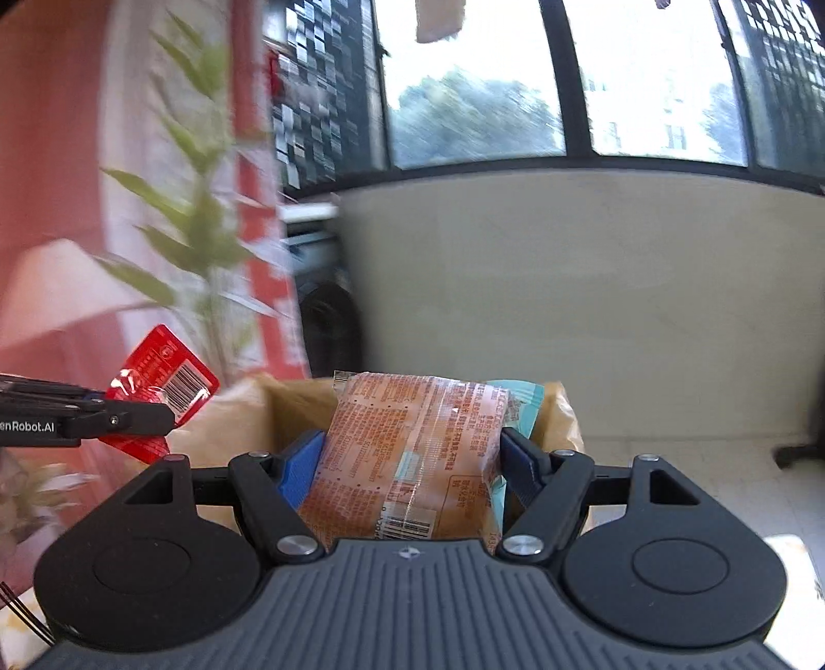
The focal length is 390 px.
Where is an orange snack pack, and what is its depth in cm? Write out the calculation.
Position in the image: (408, 466)
Endpoints: (320, 457), (498, 468)
Size in the image = sqrt((498 - 320)^2 + (468 - 457)^2) = 178 px
Real size: about 5.7 cm
Distance from the camera = focal length * real size / size in the image = 390 * 5.7 / 178 = 12.5 cm
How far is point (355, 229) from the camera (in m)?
1.404
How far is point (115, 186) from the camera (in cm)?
41.7
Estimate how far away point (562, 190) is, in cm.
111.1
